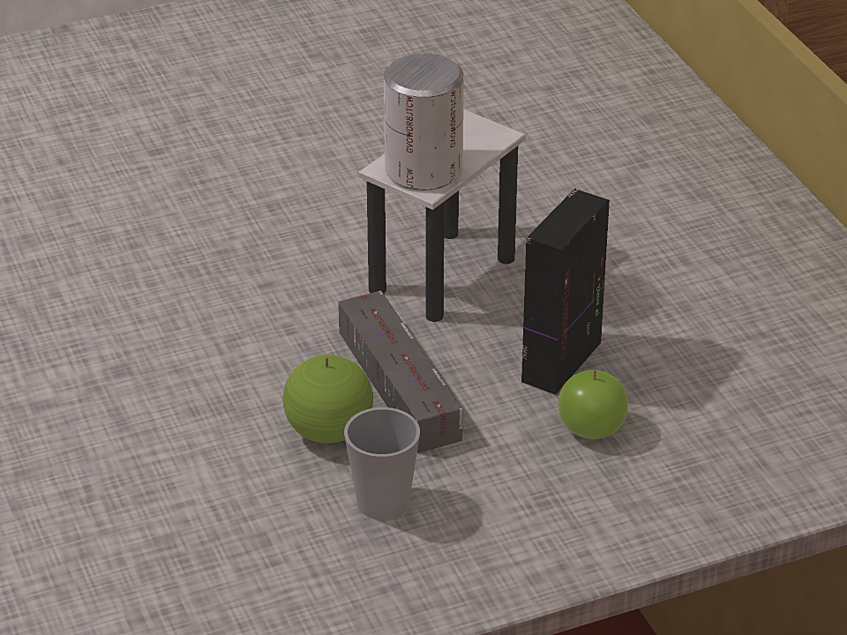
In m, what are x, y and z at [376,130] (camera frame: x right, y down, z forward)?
(-0.052, -0.205, 2.505)

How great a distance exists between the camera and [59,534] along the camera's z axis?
199.5cm

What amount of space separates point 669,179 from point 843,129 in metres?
0.203

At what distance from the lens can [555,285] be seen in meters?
2.069

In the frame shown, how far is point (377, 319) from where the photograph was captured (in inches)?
85.52

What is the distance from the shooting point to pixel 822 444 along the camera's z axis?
6.855ft

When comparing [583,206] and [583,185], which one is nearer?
[583,206]

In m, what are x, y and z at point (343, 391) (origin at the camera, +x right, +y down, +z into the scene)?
(-0.071, 0.066, 2.045)

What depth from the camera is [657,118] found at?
252.3 cm

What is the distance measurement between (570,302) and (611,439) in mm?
131

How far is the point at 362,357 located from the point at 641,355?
0.879 ft

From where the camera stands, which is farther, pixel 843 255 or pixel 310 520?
pixel 843 255

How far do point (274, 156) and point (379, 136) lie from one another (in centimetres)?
11.9

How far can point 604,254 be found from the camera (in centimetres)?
213.8

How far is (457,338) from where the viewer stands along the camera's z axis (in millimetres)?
2213

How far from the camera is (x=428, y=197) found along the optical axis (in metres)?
2.145

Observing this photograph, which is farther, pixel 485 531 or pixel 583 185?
pixel 583 185
